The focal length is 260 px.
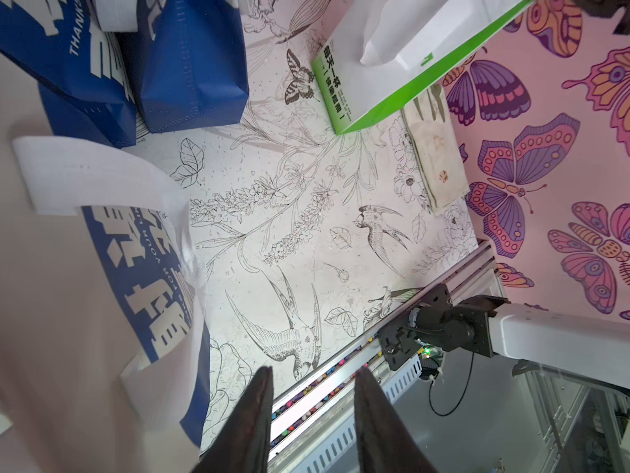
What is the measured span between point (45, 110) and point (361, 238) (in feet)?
1.342

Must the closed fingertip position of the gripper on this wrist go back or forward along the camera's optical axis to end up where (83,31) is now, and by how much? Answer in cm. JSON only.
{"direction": "forward", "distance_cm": 10.3}

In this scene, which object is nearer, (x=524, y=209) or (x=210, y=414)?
(x=210, y=414)

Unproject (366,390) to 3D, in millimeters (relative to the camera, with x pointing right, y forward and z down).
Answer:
(16, 83, 45)

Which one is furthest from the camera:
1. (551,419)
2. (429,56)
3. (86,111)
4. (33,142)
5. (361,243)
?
(551,419)

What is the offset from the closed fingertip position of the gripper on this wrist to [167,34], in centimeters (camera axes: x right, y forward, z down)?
(-12.0, 11.7, -20.3)

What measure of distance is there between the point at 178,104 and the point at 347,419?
0.459m

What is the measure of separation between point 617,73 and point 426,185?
1.027 feet

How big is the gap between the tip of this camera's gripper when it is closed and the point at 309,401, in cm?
34.3

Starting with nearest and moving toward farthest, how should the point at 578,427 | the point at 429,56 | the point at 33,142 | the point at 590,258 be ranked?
1. the point at 33,142
2. the point at 429,56
3. the point at 590,258
4. the point at 578,427

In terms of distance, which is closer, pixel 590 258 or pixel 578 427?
pixel 590 258

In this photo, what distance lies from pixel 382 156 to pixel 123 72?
412 millimetres

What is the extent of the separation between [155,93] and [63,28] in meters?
0.072

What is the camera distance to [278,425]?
0.067 metres

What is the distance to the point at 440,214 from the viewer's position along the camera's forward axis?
0.584 meters

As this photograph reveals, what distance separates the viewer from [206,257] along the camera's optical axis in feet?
1.127

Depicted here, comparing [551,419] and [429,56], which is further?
[551,419]

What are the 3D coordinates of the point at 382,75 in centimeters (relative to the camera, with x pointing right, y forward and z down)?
(8.6, 33.7, -19.4)

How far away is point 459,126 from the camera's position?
62.7 cm

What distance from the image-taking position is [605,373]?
0.278 m

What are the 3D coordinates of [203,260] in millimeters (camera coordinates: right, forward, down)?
(-143, 341, 28)

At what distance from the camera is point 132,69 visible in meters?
0.247

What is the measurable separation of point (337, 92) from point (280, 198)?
0.190 m

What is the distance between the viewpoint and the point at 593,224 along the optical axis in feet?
1.605

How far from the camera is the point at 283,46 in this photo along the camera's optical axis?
43.1 cm

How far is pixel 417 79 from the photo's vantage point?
361 millimetres

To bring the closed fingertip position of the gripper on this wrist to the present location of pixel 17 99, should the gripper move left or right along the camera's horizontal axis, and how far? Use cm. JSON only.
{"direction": "left", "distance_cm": 12.5}
